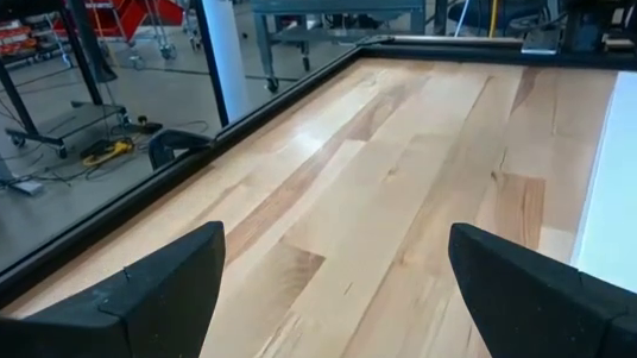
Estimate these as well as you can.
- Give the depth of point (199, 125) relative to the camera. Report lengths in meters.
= 2.365
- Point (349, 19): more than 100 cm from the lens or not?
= yes
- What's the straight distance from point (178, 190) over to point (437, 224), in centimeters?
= 26.2
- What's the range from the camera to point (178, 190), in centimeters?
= 40.6
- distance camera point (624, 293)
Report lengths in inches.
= 2.7
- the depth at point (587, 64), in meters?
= 0.552
